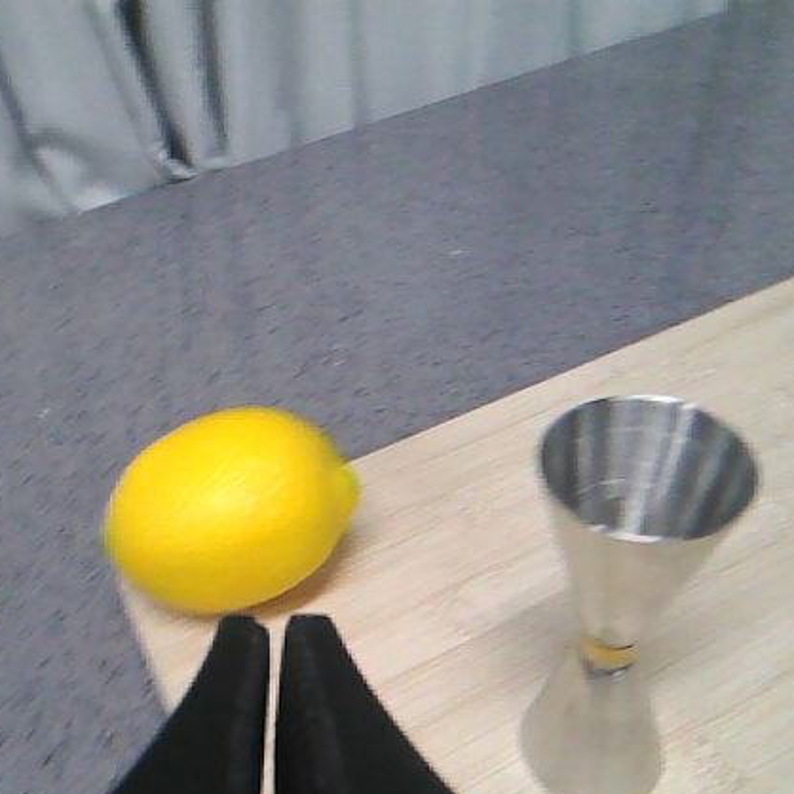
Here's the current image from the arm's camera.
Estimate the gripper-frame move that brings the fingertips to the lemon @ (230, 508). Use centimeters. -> 1.2 cm to the left; 6.0 cm down; 17.2 cm forward
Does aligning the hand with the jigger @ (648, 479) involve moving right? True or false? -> true
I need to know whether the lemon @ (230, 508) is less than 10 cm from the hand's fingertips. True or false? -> false
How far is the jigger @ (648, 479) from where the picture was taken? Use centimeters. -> approx. 22.8 cm
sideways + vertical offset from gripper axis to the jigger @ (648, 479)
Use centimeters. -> 9.2 cm to the right; 2.2 cm down
